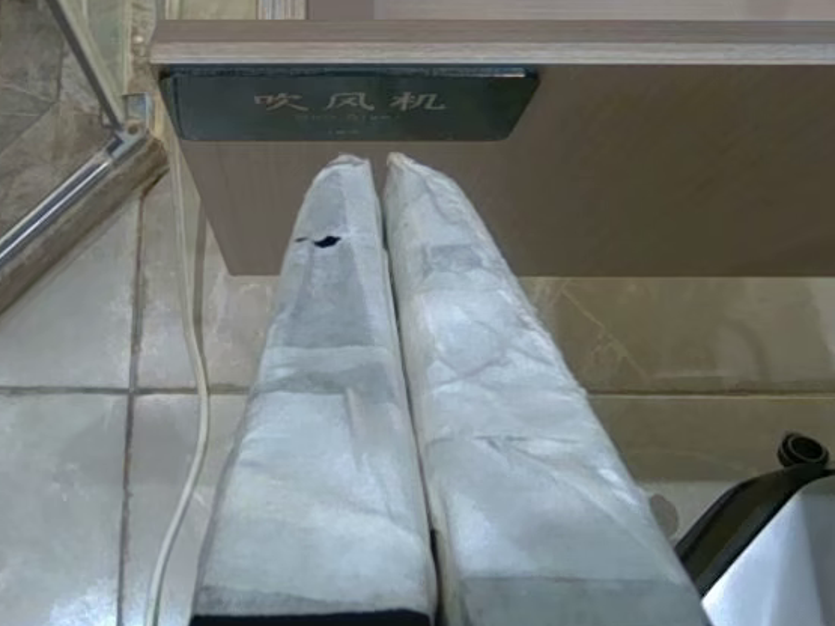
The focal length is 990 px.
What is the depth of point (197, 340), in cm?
66.6
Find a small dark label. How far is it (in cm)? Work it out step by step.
Pixel: (233, 101)
Edges: (169, 103), (527, 103)
Size in pixels = 527 − 169 = 358 px
True size ≈ 9.9 cm
Distance = focal length × true size ÷ size in pixels = 990 × 9.9 ÷ 358 = 27.4 cm
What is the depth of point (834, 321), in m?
0.670
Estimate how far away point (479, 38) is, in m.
0.247
